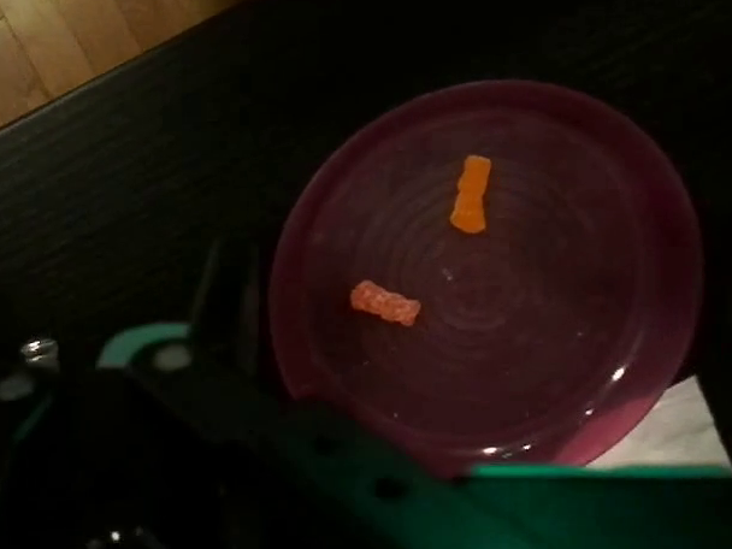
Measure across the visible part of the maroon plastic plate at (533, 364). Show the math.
Real size ≈ 18.1 cm
Opposite edges: (314, 177), (676, 372)
Apparent size = √((676 - 314)² + (372 - 177)²) = 411 px
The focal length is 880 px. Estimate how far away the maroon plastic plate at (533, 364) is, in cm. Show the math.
Depth = focal length · real size / apparent size = 880 · 18.1 / 411 = 38.8 cm
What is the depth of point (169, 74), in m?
0.359
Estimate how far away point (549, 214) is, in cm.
38.5
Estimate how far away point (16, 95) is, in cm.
108.8
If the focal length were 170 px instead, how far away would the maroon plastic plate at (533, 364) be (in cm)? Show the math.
Depth = focal length · real size / apparent size = 170 · 18.1 / 411 = 7.5 cm
